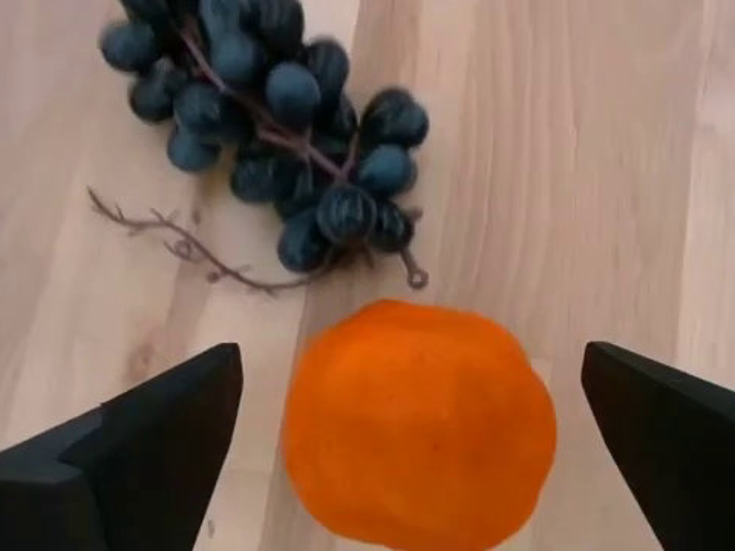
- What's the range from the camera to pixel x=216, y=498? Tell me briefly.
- Estimated at 0.176 m.
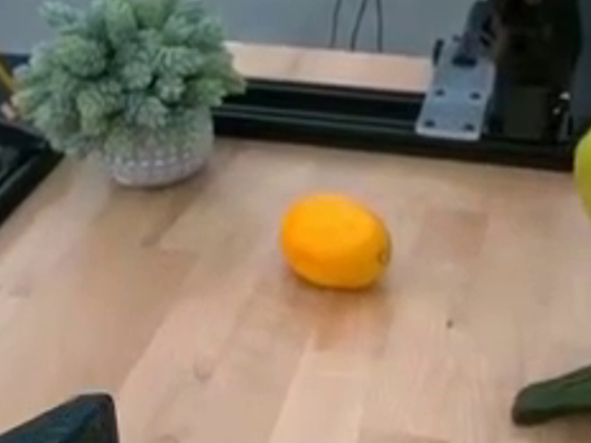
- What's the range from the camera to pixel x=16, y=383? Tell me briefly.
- Estimated at 0.484 m.
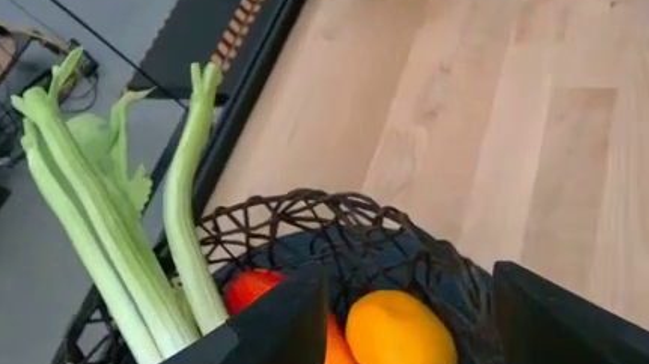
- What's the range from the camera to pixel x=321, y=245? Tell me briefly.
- Estimated at 0.355 m.
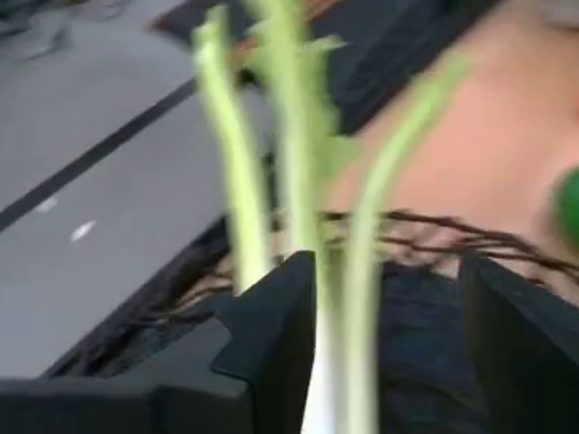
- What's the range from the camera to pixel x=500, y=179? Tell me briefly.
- Estimated at 0.424 m.
